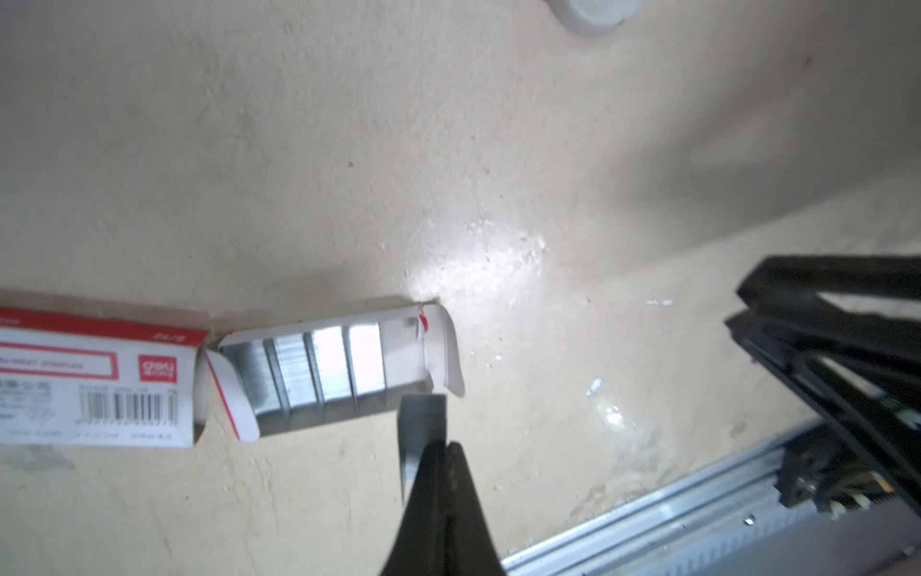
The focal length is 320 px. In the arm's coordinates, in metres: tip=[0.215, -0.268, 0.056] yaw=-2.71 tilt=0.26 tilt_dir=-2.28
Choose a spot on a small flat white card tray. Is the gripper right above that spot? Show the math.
Small flat white card tray: pixel (441, 348)
Going straight down, the gripper lands at: (414, 369)
Gap right in the image ≈ 0.011 m
Gap up in the image ≈ 0.008 m
Image right, in the arm's axes = (cos(yaw), sin(yaw)) = (cos(-2.71), sin(-2.71)) = (-0.908, -0.418)
Image up, in the arm's axes = (-sin(yaw), cos(yaw)) = (0.418, -0.908)
Move = gap right × image right + gap up × image up = 0.011 × (-0.908, -0.418) + 0.008 × (0.418, -0.908) = (-0.007, -0.012) m
Target = tip + move = (0.215, -0.268) + (-0.007, -0.012) = (0.208, -0.280) m
Distance to move = √((-0.007)² + (-0.012)²) = 0.014 m
Lined up (within 0.02 m)? 0.014 < 0.02, so yes
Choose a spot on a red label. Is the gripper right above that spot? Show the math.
Red label: pixel (159, 369)
Going straight down, the gripper lands at: (414, 369)
Gap right in the image ≈ -0.081 m
Gap up in the image ≈ 0.021 m
Image right, in the arm's axes = (cos(yaw), sin(yaw)) = (cos(-2.71), sin(-2.71)) = (-0.908, -0.418)
Image up, in the arm's axes = (-sin(yaw), cos(yaw)) = (0.418, -0.908)
Move = gap right × image right + gap up × image up = -0.081 × (-0.908, -0.418) + 0.021 × (0.418, -0.908) = (0.082, 0.015) m
Target = tip + move = (0.215, -0.268) + (0.082, 0.015) = (0.297, -0.253) m
Distance to move = √(0.082² + 0.015²) = 0.083 m
Lined up (within 0.02 m)? 0.083 ≥ 0.02, so no
